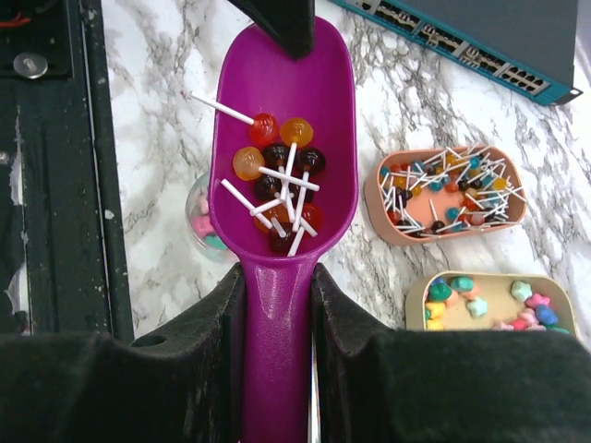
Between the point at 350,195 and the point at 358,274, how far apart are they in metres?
0.273

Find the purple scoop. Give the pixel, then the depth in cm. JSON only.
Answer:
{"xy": [269, 83], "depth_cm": 16.8}

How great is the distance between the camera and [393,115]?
0.464 metres

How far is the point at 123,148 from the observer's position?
1.215 feet

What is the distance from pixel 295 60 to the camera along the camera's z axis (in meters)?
0.167

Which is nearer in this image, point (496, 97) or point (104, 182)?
point (104, 182)

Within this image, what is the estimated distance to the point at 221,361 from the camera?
0.080 metres

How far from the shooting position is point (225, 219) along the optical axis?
0.138m

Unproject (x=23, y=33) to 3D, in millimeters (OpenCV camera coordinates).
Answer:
(-284, -197, 370)

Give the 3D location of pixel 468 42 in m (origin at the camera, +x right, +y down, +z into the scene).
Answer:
(0.229, -0.244, 0.482)

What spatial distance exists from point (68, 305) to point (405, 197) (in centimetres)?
35.8

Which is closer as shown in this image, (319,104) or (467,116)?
(319,104)

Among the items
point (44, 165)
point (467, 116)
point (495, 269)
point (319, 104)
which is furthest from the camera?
point (467, 116)

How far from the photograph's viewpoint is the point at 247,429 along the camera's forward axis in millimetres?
118

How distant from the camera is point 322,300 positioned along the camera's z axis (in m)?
0.104

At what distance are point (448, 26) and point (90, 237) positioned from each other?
19.55 inches

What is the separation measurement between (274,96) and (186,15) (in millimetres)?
346

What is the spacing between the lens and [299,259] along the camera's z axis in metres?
0.123
